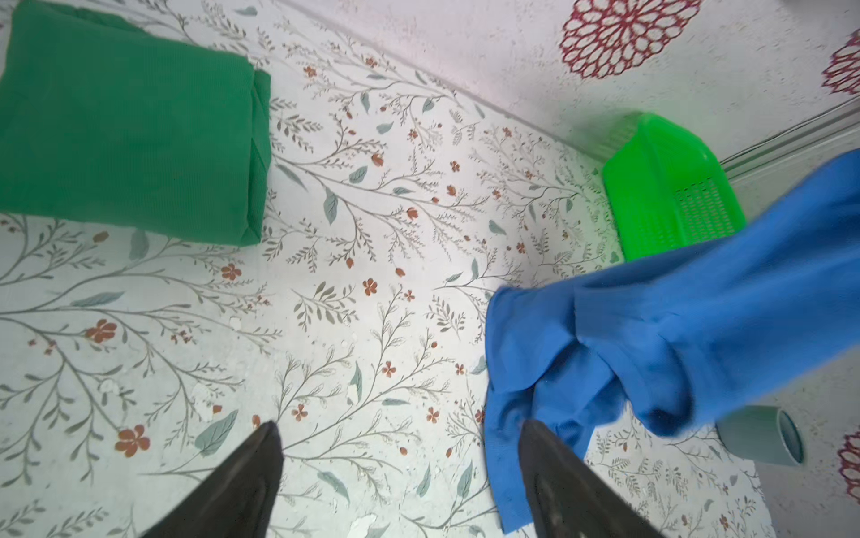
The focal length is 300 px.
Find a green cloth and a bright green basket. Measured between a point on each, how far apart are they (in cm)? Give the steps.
Green cloth: pixel (135, 116), depth: about 22.9 cm
Bright green basket: pixel (649, 184), depth: about 47.8 cm
Difference across the image: about 59.5 cm
Depth difference = 47.8 - 22.9 = 24.9 cm
Distance = sqrt(difference across the image^2 + depth difference^2) = sqrt(59.5^2 + 24.9^2) = 64.5 cm
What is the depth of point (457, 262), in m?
0.37
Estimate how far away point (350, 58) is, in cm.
39.6
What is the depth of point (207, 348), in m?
0.24
